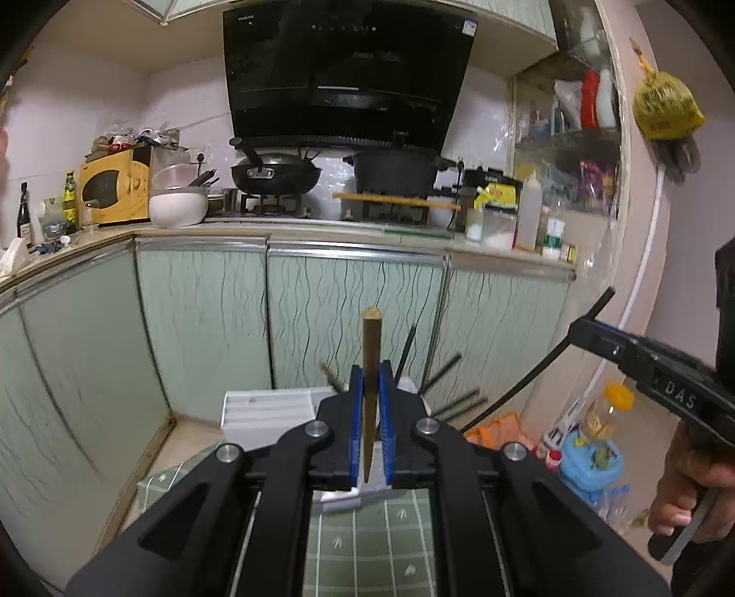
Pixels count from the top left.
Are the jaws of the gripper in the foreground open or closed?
Closed on an object

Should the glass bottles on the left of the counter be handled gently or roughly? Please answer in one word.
Gently

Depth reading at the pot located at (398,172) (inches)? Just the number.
31.8

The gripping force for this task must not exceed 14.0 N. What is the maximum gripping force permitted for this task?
14.0 N

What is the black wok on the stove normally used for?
Cooking food

